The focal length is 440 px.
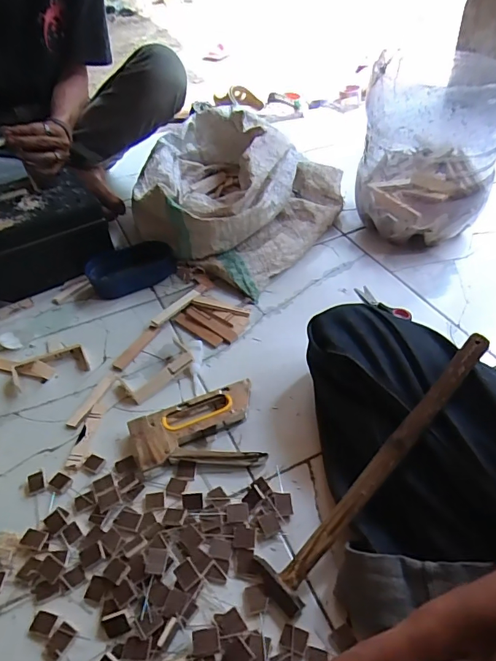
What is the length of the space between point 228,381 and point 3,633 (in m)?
0.378

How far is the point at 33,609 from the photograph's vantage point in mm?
444

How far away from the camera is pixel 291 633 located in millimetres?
416

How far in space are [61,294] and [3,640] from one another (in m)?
0.533

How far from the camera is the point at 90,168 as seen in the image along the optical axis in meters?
1.007

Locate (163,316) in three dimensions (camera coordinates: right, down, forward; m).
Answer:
(-0.141, -0.024, 0.738)

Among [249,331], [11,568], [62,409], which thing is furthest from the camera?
[249,331]

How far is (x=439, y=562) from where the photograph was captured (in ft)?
1.279

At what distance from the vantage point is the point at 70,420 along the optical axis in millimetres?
605

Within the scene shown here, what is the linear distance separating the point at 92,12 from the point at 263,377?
852 millimetres

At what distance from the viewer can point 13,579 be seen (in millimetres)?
463

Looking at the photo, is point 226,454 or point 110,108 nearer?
point 226,454

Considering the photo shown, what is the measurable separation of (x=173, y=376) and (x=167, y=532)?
0.226 m

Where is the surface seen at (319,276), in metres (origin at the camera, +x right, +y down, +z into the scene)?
(0.131, -0.098, 0.811)

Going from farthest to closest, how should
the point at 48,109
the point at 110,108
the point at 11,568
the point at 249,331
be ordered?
the point at 48,109, the point at 110,108, the point at 249,331, the point at 11,568

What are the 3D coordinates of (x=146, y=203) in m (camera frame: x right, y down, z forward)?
(-0.185, -0.232, 0.807)

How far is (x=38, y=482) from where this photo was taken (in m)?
0.540

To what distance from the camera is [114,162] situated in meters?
1.106

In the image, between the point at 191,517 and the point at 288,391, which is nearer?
the point at 191,517

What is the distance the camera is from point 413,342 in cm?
49.6

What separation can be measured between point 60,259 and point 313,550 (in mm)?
635

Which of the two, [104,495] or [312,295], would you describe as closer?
[104,495]

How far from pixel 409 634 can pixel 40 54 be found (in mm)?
1151
